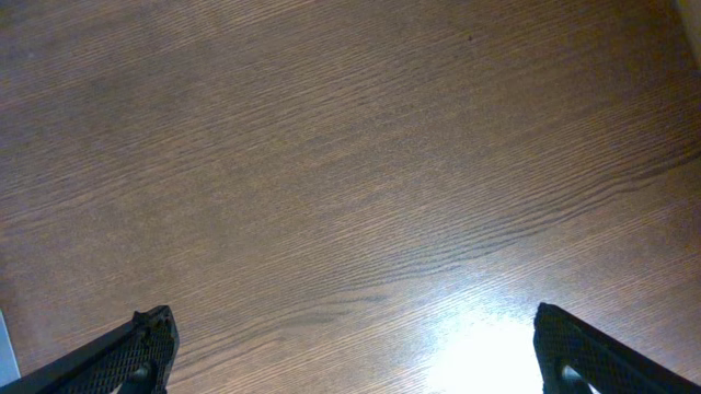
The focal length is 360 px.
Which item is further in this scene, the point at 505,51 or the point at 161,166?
the point at 505,51

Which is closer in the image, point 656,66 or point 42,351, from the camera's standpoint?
point 42,351

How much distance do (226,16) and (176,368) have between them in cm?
31.6

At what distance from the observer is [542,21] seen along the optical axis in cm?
34.0

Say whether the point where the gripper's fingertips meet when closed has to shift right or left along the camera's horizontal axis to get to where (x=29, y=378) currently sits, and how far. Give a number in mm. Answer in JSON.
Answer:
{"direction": "left", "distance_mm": 56}

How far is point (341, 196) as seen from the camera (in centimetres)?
32.2

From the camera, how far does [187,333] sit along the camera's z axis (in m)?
0.310

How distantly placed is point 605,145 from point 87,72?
0.483 meters

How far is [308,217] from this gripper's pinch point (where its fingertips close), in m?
0.228

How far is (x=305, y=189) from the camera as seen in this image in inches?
12.59

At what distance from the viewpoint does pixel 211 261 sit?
1.026ft

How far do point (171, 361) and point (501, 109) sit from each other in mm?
332

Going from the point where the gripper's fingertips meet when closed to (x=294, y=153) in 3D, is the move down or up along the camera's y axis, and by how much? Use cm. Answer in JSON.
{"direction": "up", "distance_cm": 7.2}

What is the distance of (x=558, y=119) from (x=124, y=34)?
0.407 meters

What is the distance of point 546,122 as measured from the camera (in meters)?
0.337

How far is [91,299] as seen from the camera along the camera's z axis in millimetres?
305

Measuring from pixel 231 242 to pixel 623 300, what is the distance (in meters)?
0.374

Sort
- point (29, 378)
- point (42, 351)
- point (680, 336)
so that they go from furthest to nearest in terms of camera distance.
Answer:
point (680, 336)
point (42, 351)
point (29, 378)

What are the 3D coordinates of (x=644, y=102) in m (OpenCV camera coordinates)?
(0.291, -0.092, 0.345)

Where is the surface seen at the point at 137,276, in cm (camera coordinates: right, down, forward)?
(-18.3, 7.1, 30.8)

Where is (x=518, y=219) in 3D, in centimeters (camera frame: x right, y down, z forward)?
(16.1, 2.2, 33.3)

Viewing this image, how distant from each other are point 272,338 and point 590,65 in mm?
397

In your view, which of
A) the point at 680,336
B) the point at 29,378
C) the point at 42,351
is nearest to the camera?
the point at 29,378

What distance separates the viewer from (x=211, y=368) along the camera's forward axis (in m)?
0.311

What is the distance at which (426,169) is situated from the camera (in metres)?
0.328

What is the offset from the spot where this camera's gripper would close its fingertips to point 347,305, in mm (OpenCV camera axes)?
(1, 65, 225)
